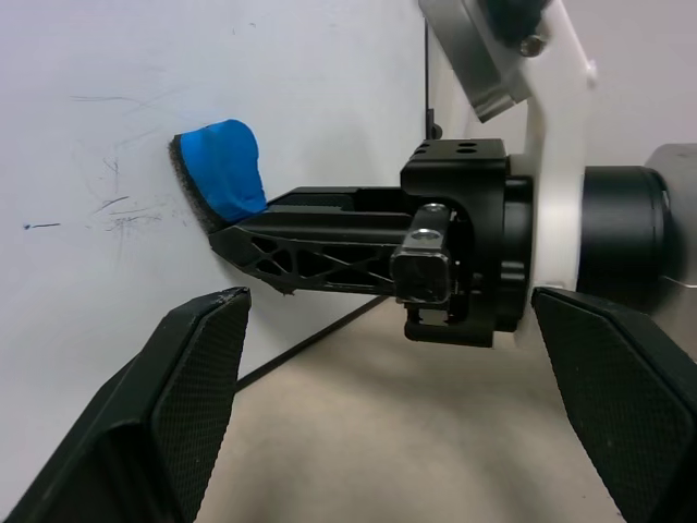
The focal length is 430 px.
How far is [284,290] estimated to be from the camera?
0.157m

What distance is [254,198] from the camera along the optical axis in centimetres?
14.9

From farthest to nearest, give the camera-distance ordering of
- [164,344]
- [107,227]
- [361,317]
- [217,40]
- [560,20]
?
[361,317] → [217,40] → [107,227] → [560,20] → [164,344]

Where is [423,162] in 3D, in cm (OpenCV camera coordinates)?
(2.1, -2.8, 11.9)

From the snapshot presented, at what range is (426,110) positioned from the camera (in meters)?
0.262

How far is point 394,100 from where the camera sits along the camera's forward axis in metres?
0.232

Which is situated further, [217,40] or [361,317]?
[361,317]

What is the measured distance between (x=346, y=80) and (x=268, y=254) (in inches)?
4.12

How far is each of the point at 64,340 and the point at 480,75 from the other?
0.128 meters

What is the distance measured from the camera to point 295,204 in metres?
0.156

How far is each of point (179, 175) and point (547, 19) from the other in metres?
0.110

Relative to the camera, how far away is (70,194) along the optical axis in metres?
0.112

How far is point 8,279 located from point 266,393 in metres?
0.106

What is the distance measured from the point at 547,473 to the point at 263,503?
0.327 ft

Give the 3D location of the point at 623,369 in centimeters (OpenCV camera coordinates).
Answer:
(4.6, 1.8, 7.0)

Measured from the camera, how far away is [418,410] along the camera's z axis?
0.587ft

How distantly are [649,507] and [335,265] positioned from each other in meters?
0.088

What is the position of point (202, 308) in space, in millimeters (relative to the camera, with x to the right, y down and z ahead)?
(-28, 9, 81)

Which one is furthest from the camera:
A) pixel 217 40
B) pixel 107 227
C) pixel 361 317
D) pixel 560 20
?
pixel 361 317

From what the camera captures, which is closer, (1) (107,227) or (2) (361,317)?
(1) (107,227)

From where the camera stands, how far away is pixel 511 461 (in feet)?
0.516

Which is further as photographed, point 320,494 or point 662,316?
point 320,494

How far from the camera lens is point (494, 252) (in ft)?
0.361
